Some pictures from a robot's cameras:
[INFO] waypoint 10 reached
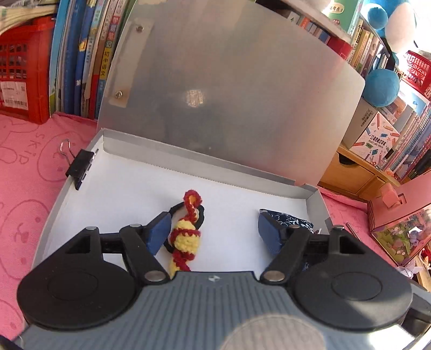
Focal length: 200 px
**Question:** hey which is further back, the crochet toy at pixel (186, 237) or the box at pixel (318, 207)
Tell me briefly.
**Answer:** It would be the box.

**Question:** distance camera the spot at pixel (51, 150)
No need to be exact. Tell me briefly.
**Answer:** About 18 cm from the camera.

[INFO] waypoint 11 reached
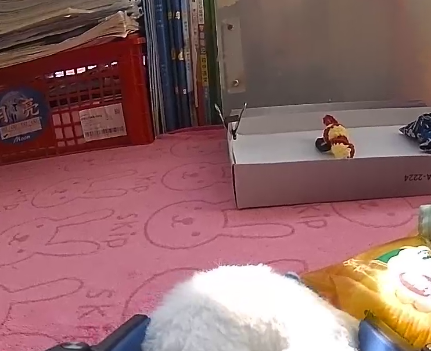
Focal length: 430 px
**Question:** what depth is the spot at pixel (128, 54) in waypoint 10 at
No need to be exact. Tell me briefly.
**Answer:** 17 cm or so.

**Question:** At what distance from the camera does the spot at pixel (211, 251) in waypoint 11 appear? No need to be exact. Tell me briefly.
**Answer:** Its depth is about 28 cm.

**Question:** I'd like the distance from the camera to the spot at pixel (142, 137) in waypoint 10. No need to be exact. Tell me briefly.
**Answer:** Roughly 22 cm from the viewpoint.

